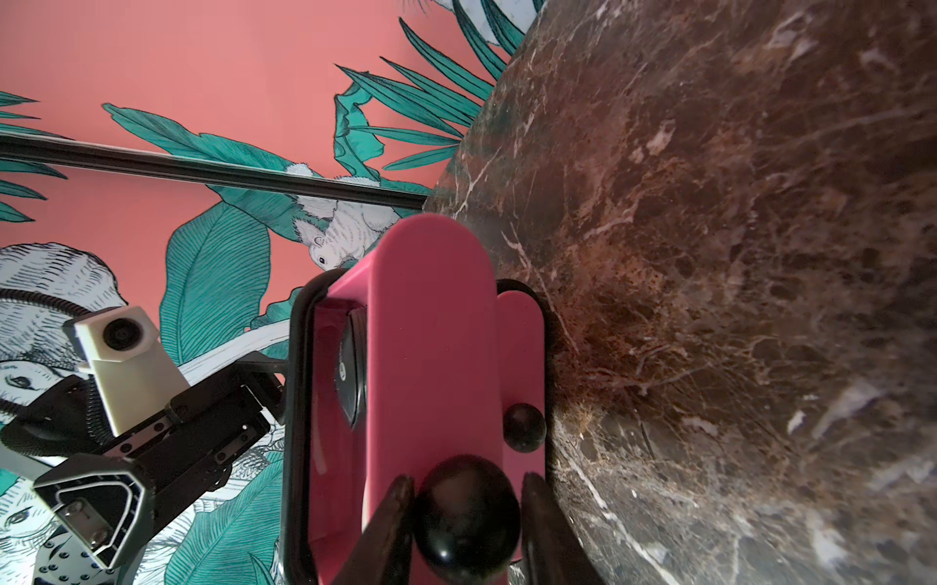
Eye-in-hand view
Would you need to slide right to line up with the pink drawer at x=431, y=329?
No.

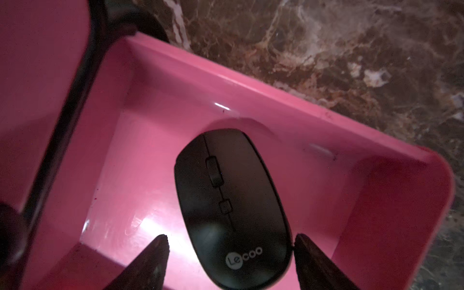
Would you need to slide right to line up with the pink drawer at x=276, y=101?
Yes.

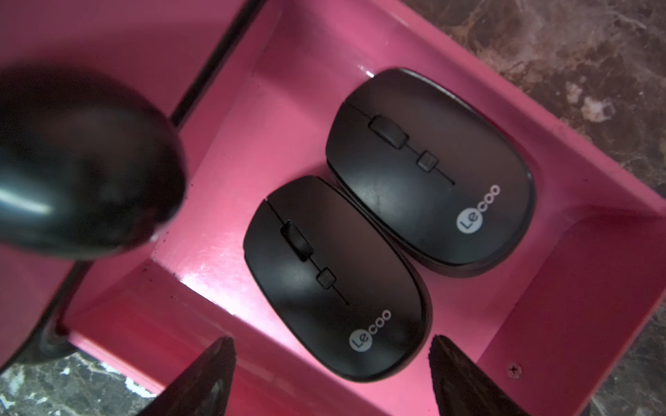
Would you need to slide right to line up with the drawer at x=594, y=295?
Yes.

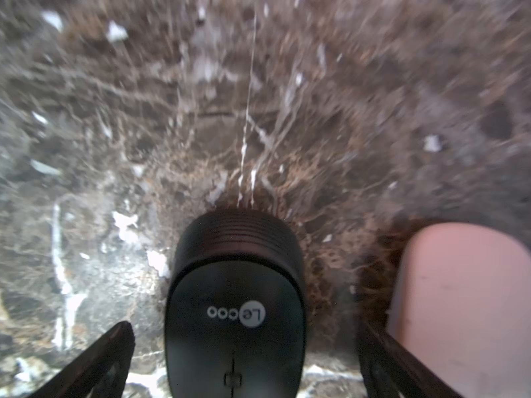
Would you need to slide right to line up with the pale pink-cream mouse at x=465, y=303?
Yes.

